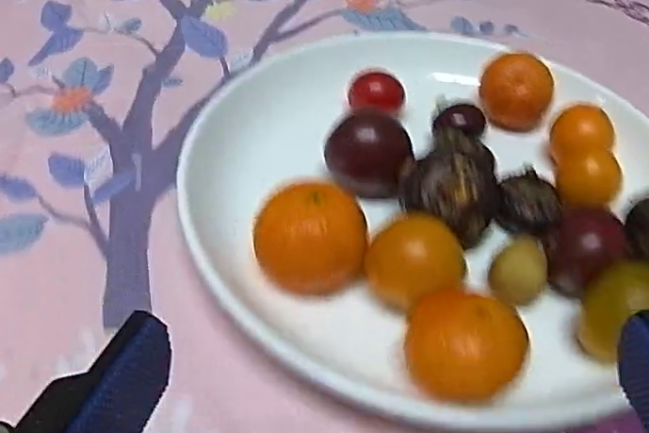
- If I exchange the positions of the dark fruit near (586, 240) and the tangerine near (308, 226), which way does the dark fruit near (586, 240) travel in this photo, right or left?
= left
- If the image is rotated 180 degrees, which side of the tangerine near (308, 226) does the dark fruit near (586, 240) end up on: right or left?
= left
